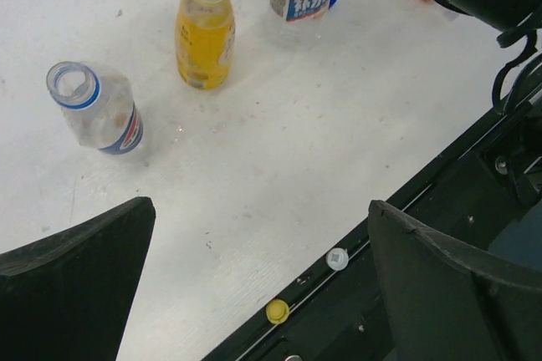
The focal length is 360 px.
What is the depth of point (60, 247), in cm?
9.1
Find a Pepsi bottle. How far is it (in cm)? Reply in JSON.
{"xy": [91, 113], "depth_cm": 25.2}
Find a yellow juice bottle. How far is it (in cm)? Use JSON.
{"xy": [206, 31], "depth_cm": 31.9}
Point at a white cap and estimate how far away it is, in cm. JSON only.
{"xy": [337, 257], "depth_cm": 50.5}
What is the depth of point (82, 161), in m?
0.440
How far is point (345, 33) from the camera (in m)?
0.540
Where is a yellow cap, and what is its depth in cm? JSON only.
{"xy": [278, 312], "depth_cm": 48.0}
